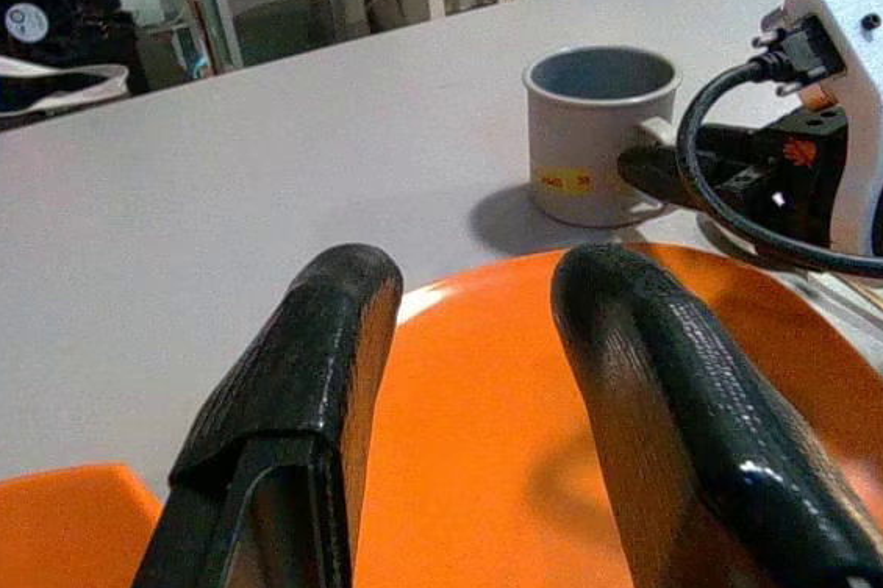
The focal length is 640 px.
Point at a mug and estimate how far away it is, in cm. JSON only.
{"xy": [613, 110], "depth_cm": 31.2}
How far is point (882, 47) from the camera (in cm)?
20.1
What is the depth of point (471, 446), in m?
0.232
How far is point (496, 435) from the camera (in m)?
0.236
